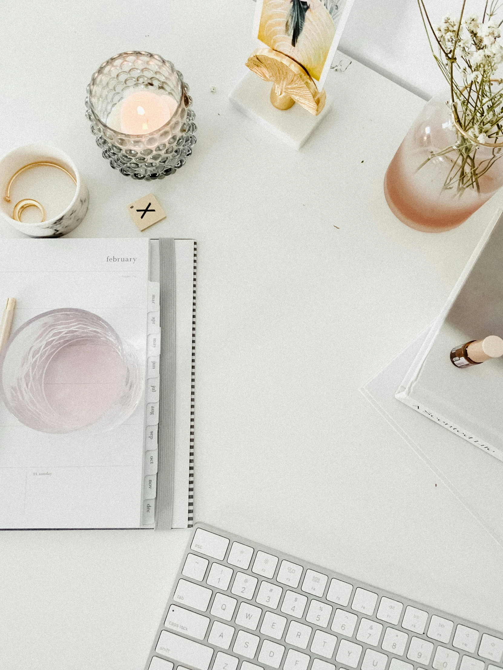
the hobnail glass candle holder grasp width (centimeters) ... 7
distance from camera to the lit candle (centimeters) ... 50
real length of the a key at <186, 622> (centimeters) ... 3
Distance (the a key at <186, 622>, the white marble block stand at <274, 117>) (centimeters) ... 36
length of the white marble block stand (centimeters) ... 7
